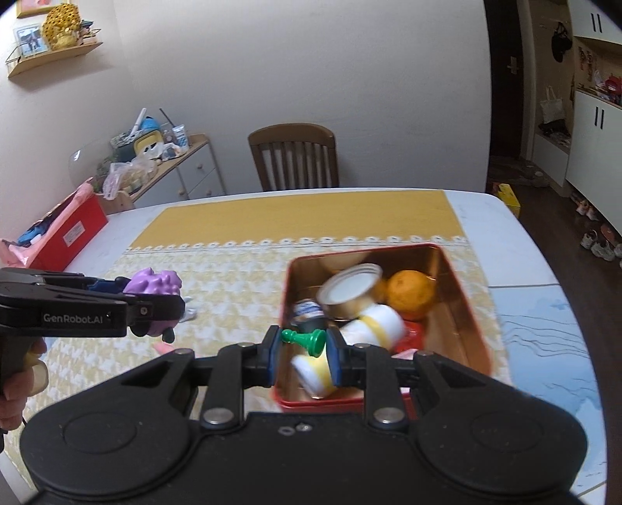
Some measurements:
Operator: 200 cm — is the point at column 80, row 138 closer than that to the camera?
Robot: Yes.
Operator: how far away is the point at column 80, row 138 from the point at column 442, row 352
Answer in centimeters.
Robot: Close to 129.8 cm.
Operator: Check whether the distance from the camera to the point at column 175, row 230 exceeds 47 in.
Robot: No.
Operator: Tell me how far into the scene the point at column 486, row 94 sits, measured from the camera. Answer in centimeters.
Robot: It's about 88.5 cm away.
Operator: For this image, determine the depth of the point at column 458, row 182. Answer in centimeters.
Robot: I'd estimate 118.2 cm.
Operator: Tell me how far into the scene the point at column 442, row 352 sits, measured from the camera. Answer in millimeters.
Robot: The camera is 273 mm from the point at column 442, row 352.
